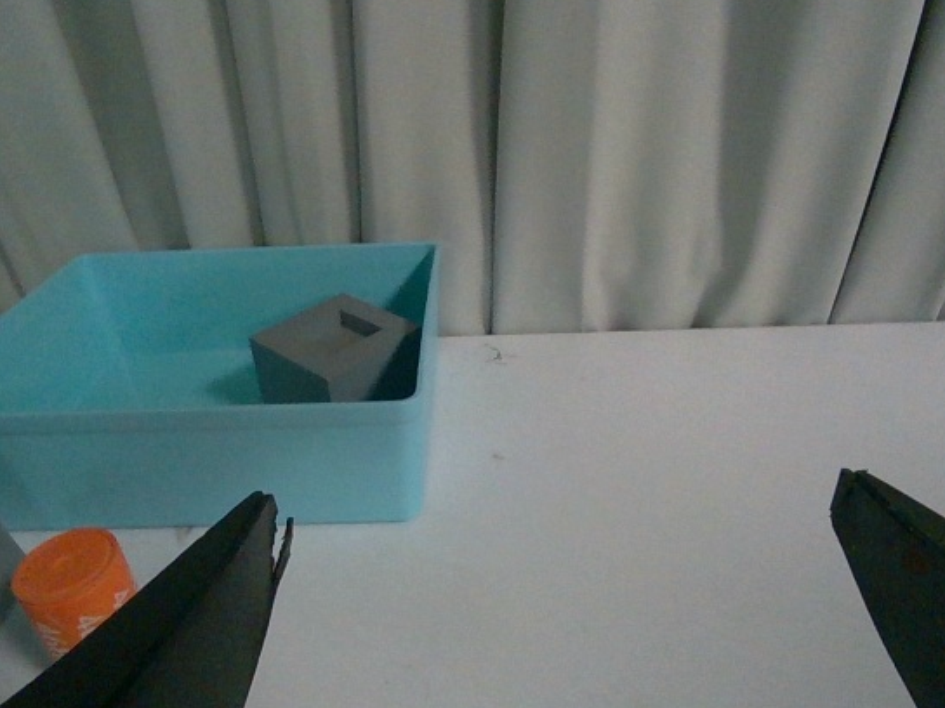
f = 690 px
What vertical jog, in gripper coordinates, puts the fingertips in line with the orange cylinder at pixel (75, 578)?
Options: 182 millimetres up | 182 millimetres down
182 millimetres down
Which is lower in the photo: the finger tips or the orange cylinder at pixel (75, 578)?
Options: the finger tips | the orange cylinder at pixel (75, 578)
the orange cylinder at pixel (75, 578)
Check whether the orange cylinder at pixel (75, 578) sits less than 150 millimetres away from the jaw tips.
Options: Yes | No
No
